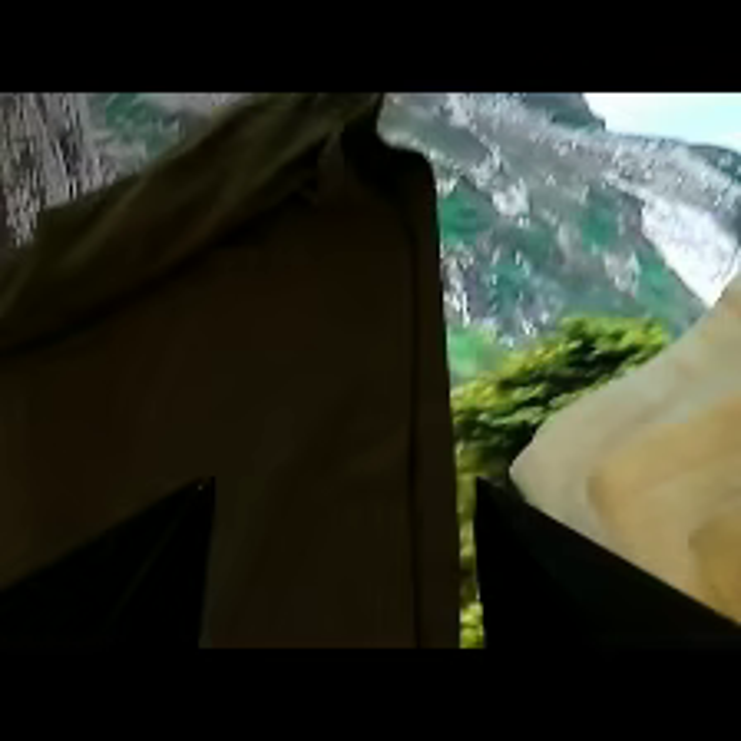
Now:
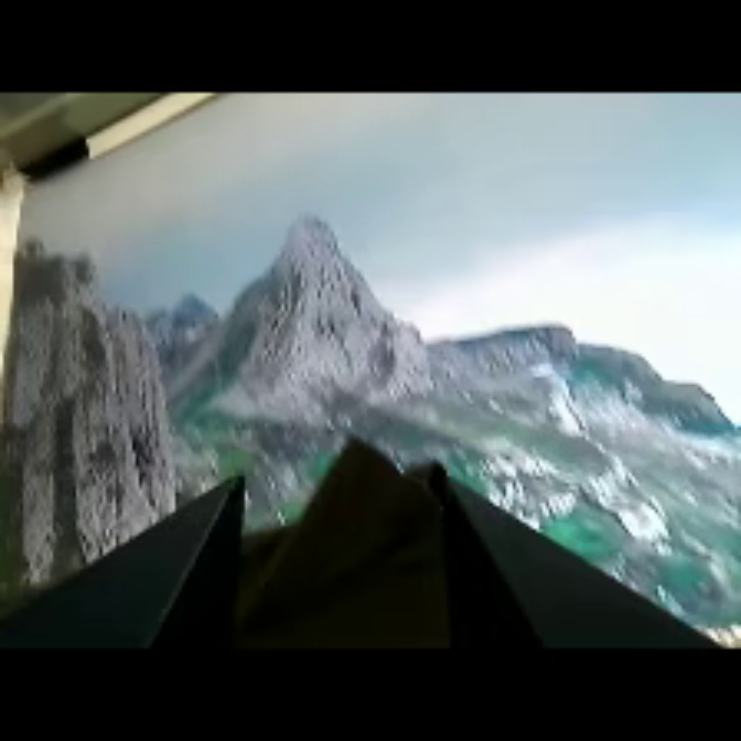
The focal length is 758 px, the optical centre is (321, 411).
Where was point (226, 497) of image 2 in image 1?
on the gripper
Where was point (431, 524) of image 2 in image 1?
moved
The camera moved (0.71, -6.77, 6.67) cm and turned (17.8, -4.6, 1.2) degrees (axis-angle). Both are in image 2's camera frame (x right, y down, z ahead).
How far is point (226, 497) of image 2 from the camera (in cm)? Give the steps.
In image 1: it moves with the camera, so can't triangulate
Depth ≈ 15.1 cm
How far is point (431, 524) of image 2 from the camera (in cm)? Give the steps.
In image 1: it moved, so can't triangulate
Depth ≈ 16.2 cm
